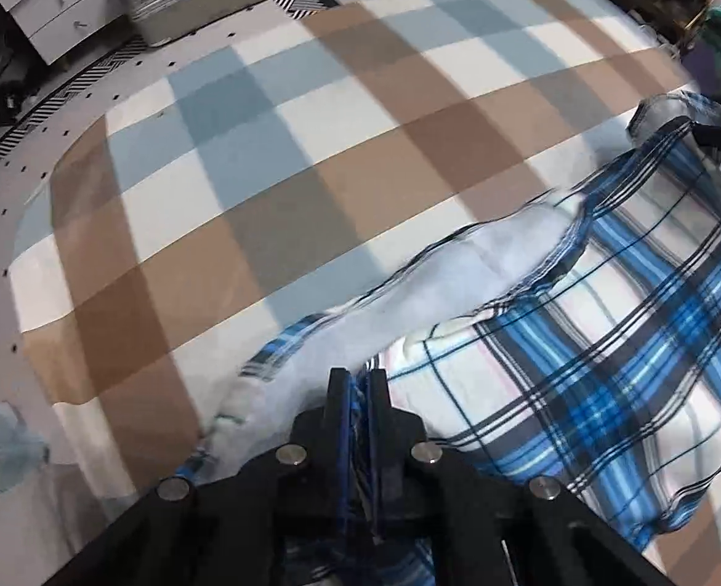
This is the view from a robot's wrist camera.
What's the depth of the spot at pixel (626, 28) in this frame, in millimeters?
281 mm
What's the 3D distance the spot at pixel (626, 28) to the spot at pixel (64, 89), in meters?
1.426 m
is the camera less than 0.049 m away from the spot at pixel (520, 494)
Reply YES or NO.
NO
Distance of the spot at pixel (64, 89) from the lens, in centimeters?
81.7 cm
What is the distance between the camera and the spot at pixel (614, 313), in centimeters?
14.4 cm
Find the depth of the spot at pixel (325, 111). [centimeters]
22.8 cm
